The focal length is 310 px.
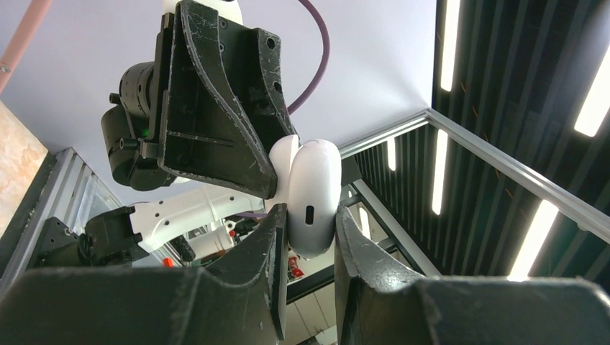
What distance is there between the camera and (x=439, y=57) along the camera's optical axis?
2.380m

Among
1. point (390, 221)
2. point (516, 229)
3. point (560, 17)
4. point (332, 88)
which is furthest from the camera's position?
point (390, 221)

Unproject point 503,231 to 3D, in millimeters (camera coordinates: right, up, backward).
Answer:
(1725, -522, -2743)

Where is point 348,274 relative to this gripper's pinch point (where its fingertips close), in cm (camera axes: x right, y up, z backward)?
(0.9, -0.6, 7.3)

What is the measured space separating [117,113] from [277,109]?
20.1 cm

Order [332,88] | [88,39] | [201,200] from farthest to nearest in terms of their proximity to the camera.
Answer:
[332,88] > [88,39] > [201,200]

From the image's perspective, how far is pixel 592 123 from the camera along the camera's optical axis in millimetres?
1606

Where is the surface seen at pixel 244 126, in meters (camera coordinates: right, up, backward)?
(-0.035, 0.024, -0.166)

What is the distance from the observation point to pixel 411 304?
0.042 metres

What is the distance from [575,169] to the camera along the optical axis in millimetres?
2075

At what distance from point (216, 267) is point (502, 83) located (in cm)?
274.5

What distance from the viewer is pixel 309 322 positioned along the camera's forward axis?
4.680 meters

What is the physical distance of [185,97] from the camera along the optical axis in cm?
18.7

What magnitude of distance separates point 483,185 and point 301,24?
8.643ft

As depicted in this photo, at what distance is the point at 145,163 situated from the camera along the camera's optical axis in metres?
0.284

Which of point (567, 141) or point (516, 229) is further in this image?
point (516, 229)

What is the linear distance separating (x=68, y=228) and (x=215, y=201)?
0.289m

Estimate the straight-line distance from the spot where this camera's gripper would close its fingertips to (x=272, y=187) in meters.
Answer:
0.023

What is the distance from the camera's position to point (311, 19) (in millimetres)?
700

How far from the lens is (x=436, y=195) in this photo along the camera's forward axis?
328.1 cm

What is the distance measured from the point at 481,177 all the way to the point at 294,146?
9.982ft

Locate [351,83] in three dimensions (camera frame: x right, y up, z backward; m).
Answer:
(0.111, 0.240, -0.833)

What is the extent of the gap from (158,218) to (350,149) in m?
0.613

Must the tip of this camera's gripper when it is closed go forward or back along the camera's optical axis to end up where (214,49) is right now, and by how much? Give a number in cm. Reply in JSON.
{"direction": "forward", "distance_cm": 3.1}

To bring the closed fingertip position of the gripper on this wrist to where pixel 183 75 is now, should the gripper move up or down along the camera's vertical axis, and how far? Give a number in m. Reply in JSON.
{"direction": "up", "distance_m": 0.077}

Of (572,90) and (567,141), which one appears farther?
(567,141)

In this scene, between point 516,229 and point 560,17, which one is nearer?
point 560,17
